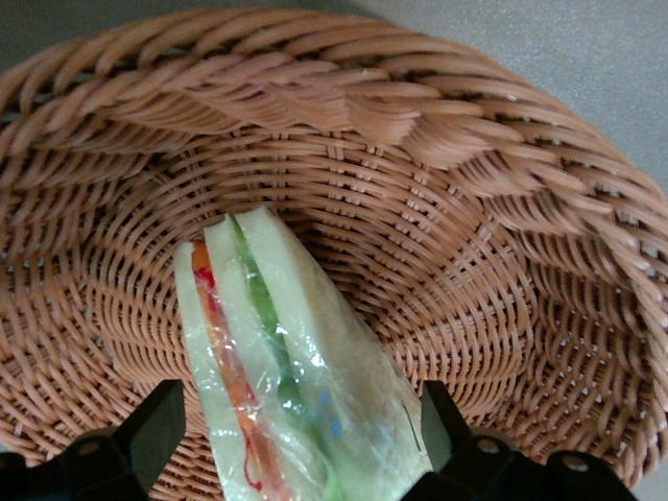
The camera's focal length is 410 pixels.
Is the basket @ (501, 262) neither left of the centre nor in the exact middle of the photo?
yes
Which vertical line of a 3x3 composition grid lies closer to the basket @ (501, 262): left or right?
right
